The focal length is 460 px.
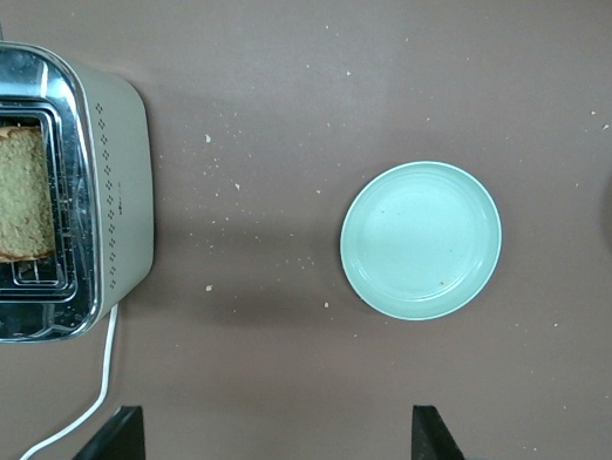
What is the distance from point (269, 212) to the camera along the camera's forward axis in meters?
0.563

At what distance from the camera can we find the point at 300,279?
580 millimetres

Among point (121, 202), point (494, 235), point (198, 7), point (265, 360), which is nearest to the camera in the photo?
point (121, 202)

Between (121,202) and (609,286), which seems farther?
(609,286)

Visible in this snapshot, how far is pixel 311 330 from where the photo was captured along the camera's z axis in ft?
1.948

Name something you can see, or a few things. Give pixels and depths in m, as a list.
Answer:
- toaster [107, 193]: 0.403 m

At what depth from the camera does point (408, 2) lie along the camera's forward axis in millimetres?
522

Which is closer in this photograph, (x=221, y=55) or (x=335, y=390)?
(x=221, y=55)

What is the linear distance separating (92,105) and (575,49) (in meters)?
0.531

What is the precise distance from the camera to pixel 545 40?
1.749ft

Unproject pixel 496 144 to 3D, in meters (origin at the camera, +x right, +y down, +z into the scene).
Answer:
(0.233, -0.104, 0.555)

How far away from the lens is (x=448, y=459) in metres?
0.113

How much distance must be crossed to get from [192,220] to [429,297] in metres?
0.316

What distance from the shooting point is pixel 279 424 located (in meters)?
0.619

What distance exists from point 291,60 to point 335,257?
9.52 inches

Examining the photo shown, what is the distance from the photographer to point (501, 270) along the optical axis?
58.5 cm

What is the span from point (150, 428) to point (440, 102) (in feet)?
1.871

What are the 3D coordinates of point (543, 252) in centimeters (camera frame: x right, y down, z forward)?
(30.7, 3.0, 58.3)
